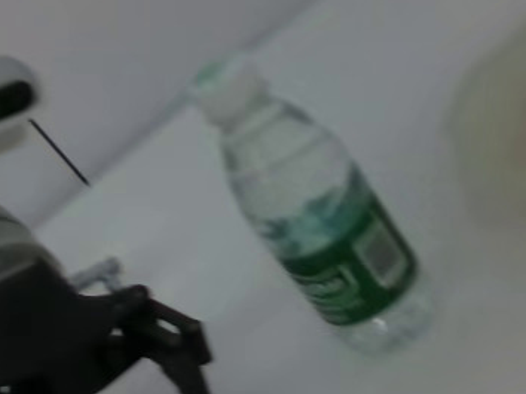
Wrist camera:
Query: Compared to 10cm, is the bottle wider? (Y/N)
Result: N
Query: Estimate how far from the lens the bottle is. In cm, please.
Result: 43.4cm
